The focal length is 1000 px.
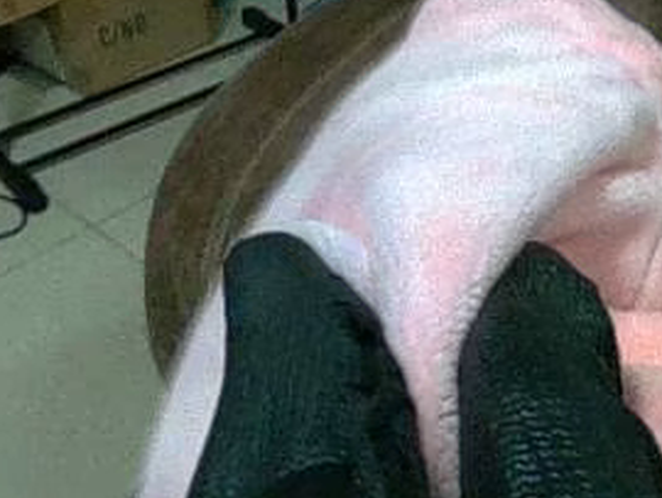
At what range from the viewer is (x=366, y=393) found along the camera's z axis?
0.067 meters

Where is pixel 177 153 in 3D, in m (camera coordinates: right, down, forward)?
(-0.101, -0.064, 0.666)

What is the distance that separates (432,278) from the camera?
7.6cm

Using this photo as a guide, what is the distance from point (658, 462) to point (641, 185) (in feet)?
0.177

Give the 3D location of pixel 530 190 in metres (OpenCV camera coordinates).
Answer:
(0.017, -0.005, 0.086)

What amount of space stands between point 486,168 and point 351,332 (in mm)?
23

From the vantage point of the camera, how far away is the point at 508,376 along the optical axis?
0.224 feet

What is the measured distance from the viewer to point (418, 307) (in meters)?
0.075

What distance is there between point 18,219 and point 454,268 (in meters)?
1.655

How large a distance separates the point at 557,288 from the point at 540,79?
0.039 m

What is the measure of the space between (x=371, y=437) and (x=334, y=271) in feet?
0.062

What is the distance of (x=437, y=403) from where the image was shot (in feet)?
0.234

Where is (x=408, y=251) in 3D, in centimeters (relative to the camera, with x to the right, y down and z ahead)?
(0.6, 0.0, 7.9)

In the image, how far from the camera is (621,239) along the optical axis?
0.113 m

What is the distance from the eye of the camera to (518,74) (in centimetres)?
11.0

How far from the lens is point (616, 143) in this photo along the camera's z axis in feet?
0.352

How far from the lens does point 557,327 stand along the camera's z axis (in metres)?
0.072
